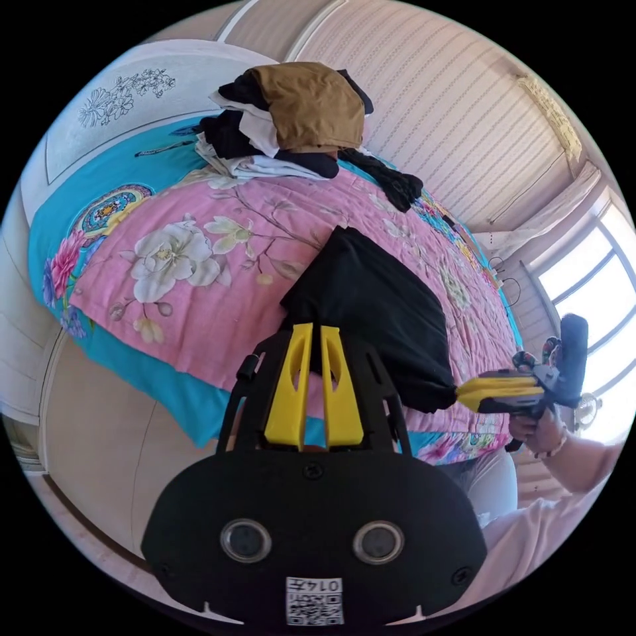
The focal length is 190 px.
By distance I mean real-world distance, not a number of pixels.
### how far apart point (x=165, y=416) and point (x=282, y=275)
26.9cm

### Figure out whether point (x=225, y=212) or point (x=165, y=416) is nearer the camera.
point (x=165, y=416)

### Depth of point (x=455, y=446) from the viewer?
33.7cm

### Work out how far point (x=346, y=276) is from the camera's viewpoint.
27.1cm

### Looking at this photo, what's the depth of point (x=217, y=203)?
27.1cm

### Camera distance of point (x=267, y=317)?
23.8cm

